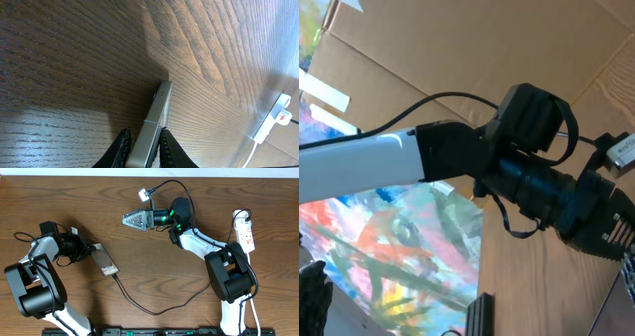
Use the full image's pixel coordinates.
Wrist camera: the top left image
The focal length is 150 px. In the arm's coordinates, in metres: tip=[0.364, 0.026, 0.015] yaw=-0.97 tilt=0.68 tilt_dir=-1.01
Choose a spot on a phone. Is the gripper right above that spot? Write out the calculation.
Phone: pixel (156, 105)
Where the gripper would land: (148, 138)
Error right in the picture ≈ 0.012 m
Error up in the picture ≈ 0.016 m
Picture right, in the arm's axes = (cos(yaw), sin(yaw)) = (cos(-0.97), sin(-0.97)) = (0.565, -0.825)
Picture up, in the arm's axes = (-sin(yaw), cos(yaw)) = (0.825, 0.565)
Move = error right × picture right + error up × picture up = 0.012 × (0.565, -0.825) + 0.016 × (0.825, 0.565) = (0.020, -0.001) m
Goal = tip + move = (0.364, 0.026) + (0.020, -0.001) = (0.384, 0.025) m
Length of the move = √(0.020² + (-0.001)²) = 0.02002 m
Lined up (within 0.02 m)? 0.02002 ≥ 0.02, so no
